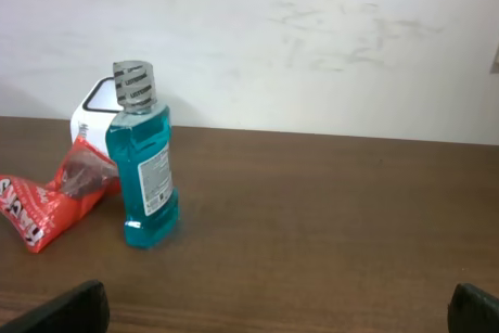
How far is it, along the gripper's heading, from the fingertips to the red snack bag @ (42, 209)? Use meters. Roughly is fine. 0.22 meters
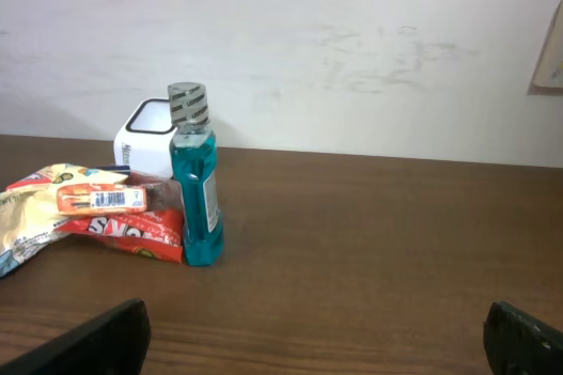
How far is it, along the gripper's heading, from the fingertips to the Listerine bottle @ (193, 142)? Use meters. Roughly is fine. 0.22 meters
